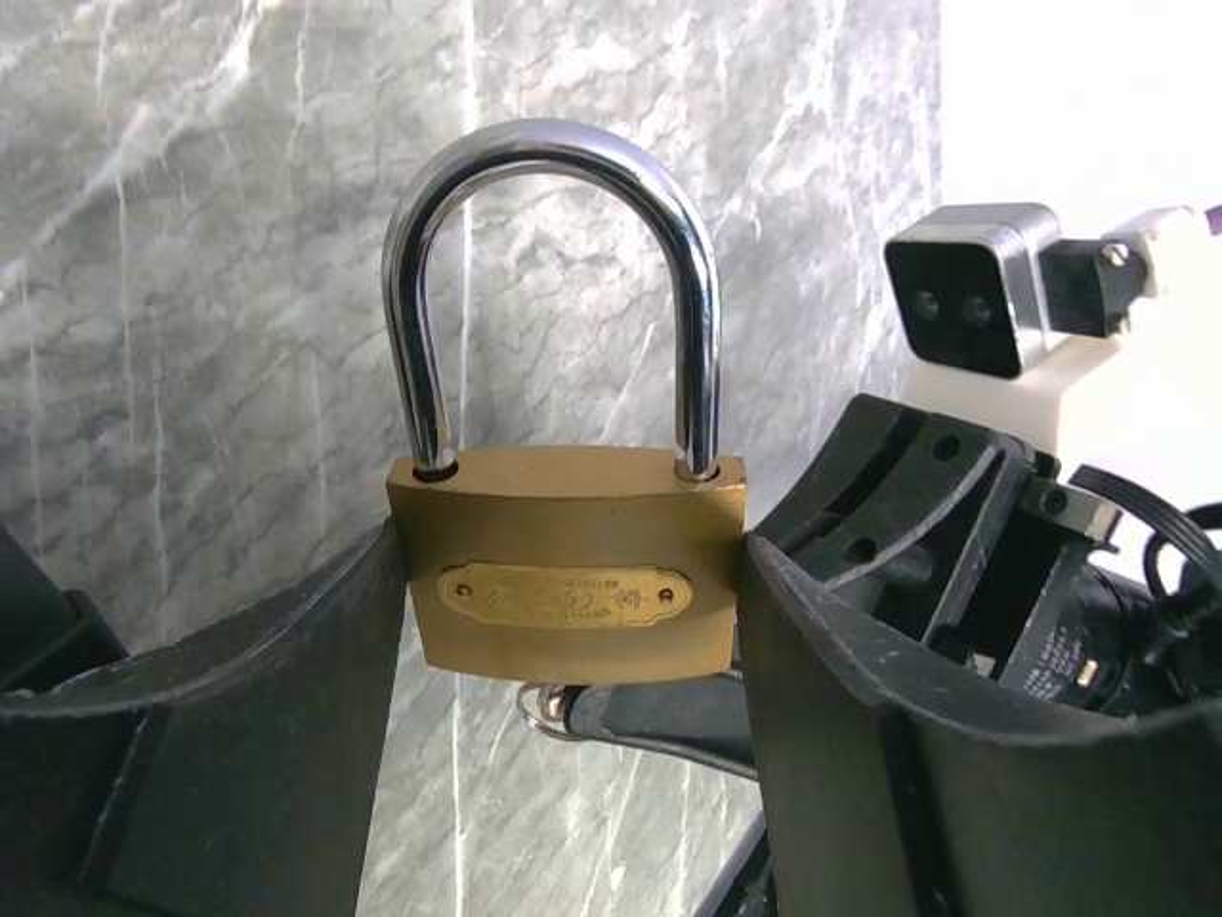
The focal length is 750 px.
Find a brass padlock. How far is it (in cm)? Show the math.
Pixel: (569, 564)
Edge pixels: (405, 406), (718, 398)
Size in pixels = sqrt((718 - 405)**2 + (406 - 398)**2) = 313 px
Actual size ~ 5.4 cm
Depth = focal length * actual size / size in pixels = 750 * 5.4 / 313 = 12.9 cm
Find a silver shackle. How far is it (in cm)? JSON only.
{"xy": [520, 148], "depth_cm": 10.6}
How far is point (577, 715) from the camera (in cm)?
16.9
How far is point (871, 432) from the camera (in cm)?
20.2
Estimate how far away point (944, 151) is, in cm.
49.2
